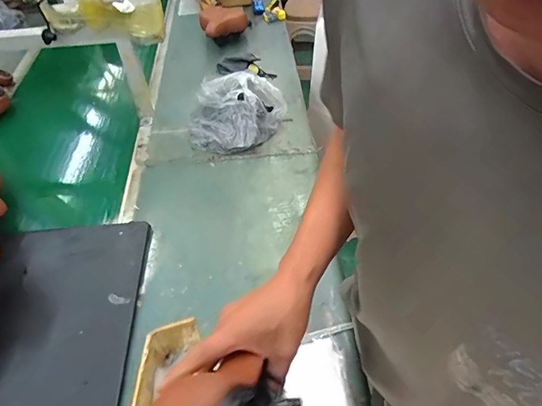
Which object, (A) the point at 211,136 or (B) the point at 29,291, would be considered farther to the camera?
(A) the point at 211,136

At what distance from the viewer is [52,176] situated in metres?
1.908

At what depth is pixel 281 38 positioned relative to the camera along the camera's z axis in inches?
62.56

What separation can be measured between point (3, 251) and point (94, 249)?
0.185m

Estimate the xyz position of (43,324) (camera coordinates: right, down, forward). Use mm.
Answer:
(-452, 241, 808)

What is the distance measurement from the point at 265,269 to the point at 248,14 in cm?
118.9

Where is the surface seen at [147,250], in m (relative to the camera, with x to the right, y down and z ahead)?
(-0.291, 0.111, 0.962)

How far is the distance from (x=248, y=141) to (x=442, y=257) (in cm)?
93.8

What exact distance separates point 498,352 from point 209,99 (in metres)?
1.067

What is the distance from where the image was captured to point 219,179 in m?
1.120

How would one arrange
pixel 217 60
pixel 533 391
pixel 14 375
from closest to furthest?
pixel 533 391
pixel 14 375
pixel 217 60

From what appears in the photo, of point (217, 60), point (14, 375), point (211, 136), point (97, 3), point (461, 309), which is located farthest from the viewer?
point (217, 60)

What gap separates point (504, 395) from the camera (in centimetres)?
24.1

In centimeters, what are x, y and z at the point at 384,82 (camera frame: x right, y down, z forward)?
(7.4, -7.9, 27.0)

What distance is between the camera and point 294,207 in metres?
1.025

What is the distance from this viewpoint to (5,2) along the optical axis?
1.820 meters

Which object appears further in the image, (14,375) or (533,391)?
(14,375)

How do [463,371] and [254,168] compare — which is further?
[254,168]

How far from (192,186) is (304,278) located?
707 millimetres

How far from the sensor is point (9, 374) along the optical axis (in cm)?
73.5

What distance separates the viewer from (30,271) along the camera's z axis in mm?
881

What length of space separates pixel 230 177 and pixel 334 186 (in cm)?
67.0

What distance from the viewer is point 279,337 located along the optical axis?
0.425 m
